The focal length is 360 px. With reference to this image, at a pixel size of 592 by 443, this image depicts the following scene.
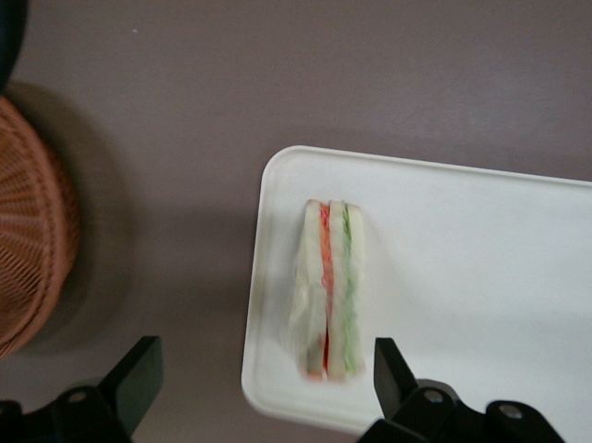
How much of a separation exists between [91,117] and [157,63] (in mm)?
85

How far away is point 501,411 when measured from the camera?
9.4cm

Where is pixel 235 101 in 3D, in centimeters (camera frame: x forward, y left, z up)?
(33.2, 5.5, 10.9)

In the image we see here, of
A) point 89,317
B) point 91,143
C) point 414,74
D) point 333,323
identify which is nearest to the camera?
point 333,323

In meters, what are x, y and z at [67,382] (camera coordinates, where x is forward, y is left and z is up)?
(0.405, 0.258, -0.182)

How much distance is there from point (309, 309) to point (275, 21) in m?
0.25

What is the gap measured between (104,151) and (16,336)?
193 mm

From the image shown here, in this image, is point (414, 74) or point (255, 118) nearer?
point (414, 74)

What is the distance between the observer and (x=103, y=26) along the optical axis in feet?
1.11

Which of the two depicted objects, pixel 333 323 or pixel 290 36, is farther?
pixel 290 36

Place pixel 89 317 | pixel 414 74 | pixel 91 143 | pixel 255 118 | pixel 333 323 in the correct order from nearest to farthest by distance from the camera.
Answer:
pixel 333 323, pixel 414 74, pixel 255 118, pixel 91 143, pixel 89 317

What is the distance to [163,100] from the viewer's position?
0.34 m

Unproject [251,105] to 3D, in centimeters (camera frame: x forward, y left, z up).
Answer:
(33.0, 4.1, 10.5)

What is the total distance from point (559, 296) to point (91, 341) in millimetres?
467

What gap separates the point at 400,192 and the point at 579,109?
0.507 ft

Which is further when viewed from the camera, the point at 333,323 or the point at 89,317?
the point at 89,317

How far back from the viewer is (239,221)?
1.144 feet

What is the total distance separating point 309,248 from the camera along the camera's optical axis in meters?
0.31

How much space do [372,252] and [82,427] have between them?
276mm

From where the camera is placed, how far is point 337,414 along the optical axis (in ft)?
1.19

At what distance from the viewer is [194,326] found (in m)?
0.37

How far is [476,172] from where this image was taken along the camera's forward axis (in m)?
0.31

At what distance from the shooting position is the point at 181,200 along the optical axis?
353 millimetres
